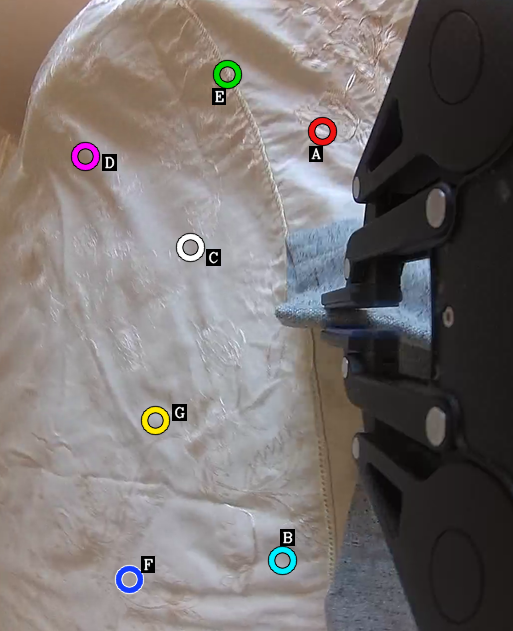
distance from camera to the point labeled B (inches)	10.0
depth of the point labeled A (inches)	12.1
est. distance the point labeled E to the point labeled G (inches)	14.4
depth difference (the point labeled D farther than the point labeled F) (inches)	6.4
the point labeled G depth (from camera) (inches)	13.6
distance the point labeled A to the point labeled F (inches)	19.8
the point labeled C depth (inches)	14.5
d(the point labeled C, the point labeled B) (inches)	11.9
